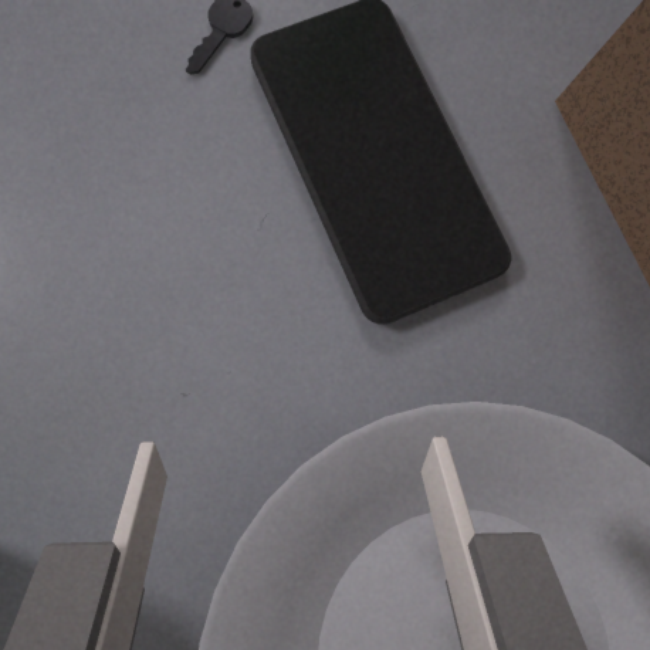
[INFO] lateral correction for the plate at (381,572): right
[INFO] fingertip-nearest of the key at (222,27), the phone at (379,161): the phone
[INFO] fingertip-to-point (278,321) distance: 0.093 m
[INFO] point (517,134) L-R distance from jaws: right by 0.109 m
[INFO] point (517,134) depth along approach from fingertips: 0.158 m
